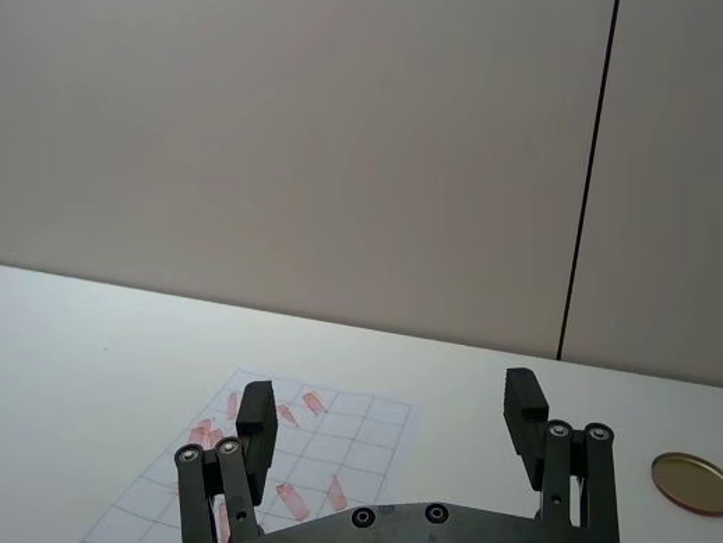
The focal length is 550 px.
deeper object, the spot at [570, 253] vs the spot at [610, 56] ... The spot at [570, 253].
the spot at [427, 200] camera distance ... 60.8 cm.
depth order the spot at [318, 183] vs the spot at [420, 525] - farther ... The spot at [318, 183].
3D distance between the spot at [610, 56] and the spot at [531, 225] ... 18.2 cm.
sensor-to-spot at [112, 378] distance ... 59.9 cm.
